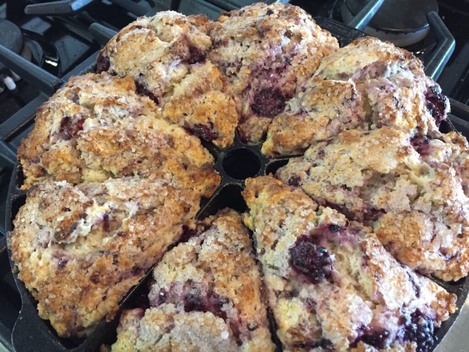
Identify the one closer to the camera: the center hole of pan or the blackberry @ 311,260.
the blackberry
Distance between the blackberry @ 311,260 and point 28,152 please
171 mm
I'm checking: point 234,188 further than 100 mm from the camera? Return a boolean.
true
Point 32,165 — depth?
340 mm
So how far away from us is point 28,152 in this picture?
340 mm
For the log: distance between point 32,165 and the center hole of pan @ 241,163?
122 mm
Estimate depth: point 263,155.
346 mm
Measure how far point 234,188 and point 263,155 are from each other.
25 mm
